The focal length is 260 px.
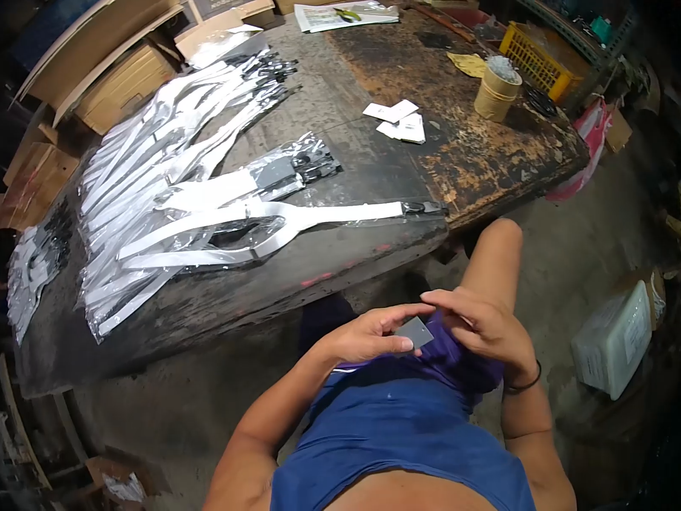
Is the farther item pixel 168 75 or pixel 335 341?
pixel 168 75

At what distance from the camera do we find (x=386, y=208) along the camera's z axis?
43.8 centimetres

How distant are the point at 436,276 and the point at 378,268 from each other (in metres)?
0.847

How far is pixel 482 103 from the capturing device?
1.493ft

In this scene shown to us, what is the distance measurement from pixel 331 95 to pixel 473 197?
38.3cm

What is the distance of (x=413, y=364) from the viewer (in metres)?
0.423

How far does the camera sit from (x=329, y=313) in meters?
1.157

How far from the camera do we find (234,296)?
43.0 cm

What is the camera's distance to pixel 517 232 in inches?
16.65

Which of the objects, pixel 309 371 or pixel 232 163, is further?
pixel 232 163

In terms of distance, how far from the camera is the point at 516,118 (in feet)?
1.608

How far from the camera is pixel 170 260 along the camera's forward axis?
1.379ft

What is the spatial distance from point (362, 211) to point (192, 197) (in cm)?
33.3

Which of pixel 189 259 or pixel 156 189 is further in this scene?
pixel 156 189

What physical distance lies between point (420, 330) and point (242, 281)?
304 millimetres

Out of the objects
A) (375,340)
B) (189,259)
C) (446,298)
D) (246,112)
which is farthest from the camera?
(246,112)

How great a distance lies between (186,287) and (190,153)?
0.992 ft

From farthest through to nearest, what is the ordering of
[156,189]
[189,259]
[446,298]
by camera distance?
[156,189] → [189,259] → [446,298]

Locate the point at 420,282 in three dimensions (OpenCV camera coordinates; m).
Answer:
(0.384, 0.128, 1.215)

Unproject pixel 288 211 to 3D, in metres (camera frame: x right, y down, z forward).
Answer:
(-0.091, -0.077, 0.450)

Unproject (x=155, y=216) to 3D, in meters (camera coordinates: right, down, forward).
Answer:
(-0.370, -0.081, 0.426)

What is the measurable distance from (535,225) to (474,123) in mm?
860

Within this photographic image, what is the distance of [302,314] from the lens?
1.116m
